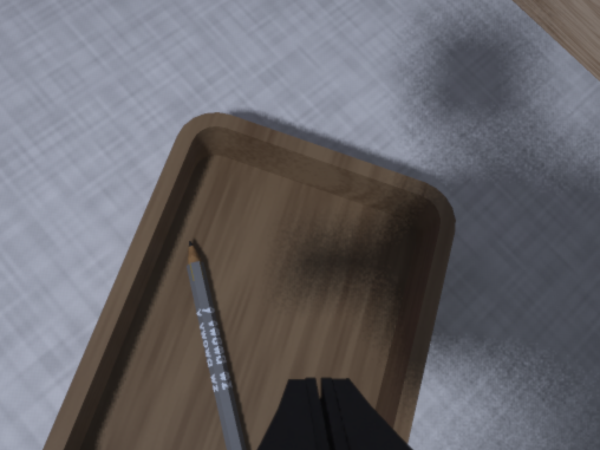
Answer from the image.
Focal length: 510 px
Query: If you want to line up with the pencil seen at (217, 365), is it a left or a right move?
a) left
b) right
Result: a
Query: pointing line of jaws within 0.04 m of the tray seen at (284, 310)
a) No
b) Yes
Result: b
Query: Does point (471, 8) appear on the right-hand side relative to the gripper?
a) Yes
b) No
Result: a
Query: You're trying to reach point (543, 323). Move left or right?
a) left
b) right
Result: b
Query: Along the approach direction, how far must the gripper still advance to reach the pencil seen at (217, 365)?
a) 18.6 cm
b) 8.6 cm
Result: b
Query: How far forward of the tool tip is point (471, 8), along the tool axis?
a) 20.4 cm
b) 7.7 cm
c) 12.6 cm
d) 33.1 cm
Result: a
